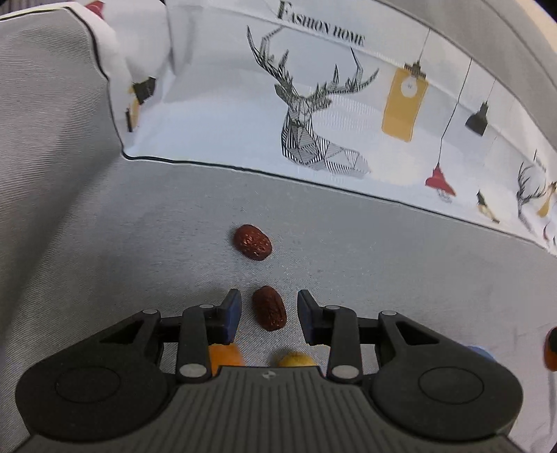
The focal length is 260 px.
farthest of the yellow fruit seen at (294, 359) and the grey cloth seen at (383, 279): the grey cloth
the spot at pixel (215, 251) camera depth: 8.2 inches
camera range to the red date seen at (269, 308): 7.2 inches
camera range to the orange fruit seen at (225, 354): 5.7 inches
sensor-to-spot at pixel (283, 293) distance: 8.1 inches
